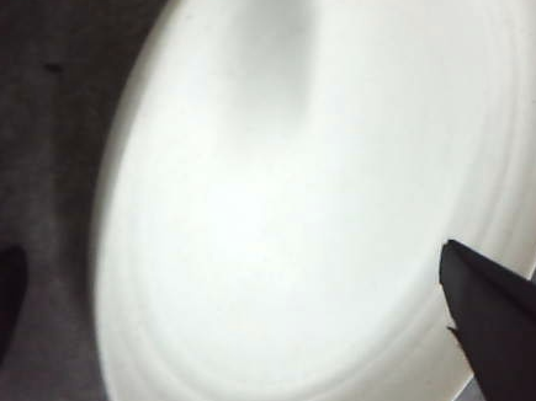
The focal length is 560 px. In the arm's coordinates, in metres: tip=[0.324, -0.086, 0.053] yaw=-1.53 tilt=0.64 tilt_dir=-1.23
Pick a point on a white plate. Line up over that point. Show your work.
White plate: at (324, 149)
Spot straight below the gripper: (175, 221)
Error right in the picture ~ 0.057 m
Error up in the picture ~ 0.012 m
Picture right, in the arm's axes = (cos(yaw), sin(yaw)) = (cos(-1.53), sin(-1.53)) = (0.041, -0.999)
Picture up, in the arm's axes = (-sin(yaw), cos(yaw)) = (0.999, 0.041)
Move = error right * picture right + error up * picture up = 0.057 * (0.041, -0.999) + 0.012 * (0.999, 0.041) = (0.014, -0.056) m
Goal = tip + move = (0.324, -0.086) + (0.014, -0.056) = (0.338, -0.142) m
Distance to move = sqrt(0.014**2 + (-0.056)**2) = 0.058 m
Lined up before the move (within 0.02 m)? 0.058 >= 0.02, so no
